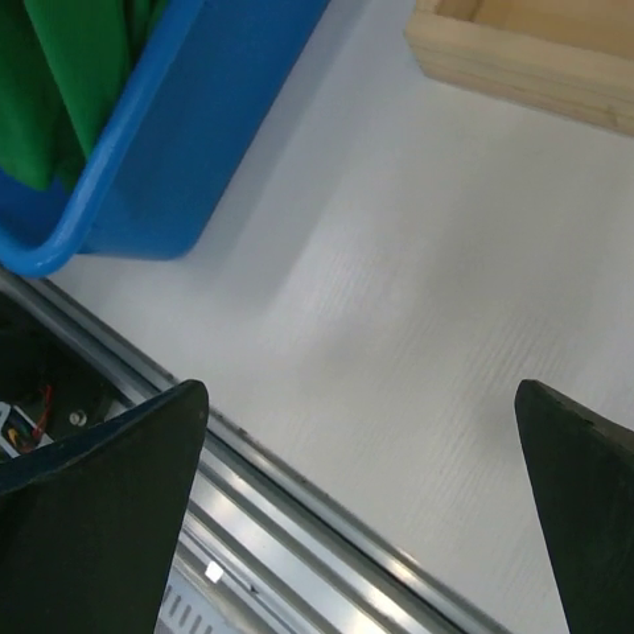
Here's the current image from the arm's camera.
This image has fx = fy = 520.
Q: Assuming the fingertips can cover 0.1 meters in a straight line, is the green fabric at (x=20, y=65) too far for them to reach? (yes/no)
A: yes
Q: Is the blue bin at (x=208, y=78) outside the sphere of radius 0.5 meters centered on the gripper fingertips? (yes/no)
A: no
